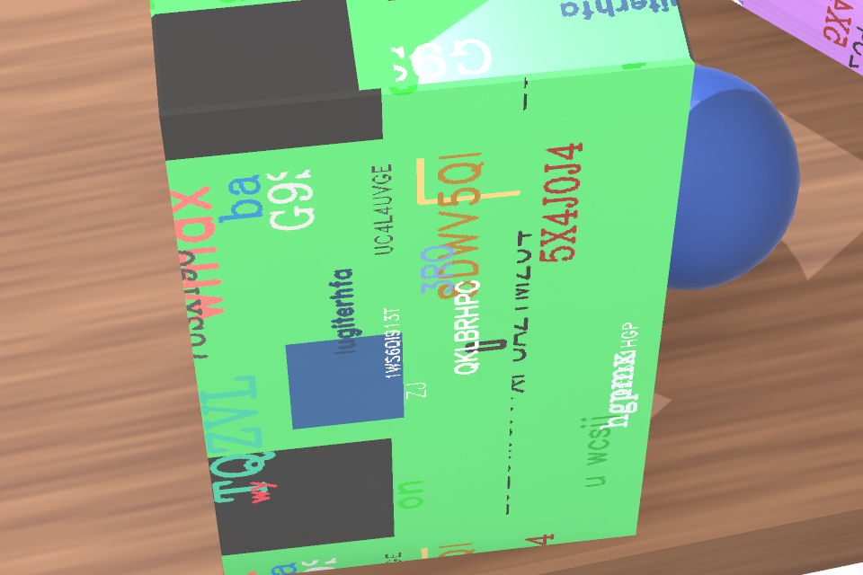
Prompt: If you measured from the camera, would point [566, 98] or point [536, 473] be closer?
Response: point [566, 98]

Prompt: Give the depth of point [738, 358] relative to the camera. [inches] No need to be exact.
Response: 23

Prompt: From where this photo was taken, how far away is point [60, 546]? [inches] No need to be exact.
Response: 22

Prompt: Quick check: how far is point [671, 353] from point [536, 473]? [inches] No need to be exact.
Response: 3

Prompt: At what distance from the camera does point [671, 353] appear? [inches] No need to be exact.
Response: 23

